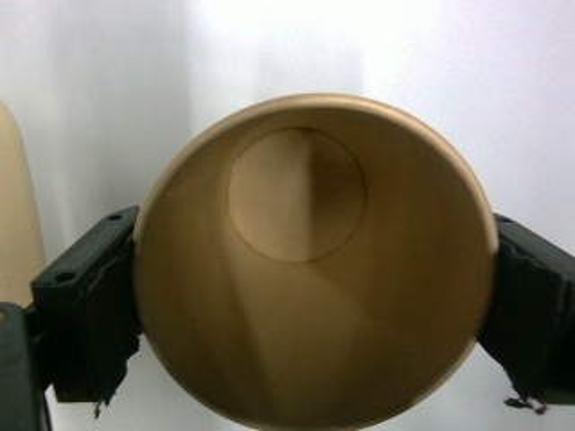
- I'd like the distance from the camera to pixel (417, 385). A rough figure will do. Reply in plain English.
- The depth of pixel (417, 385) is 8 centimetres.
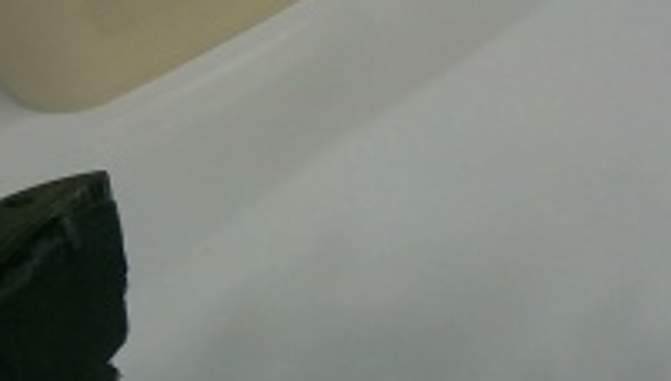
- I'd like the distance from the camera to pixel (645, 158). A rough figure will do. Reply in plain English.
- The depth of pixel (645, 158) is 22 centimetres.
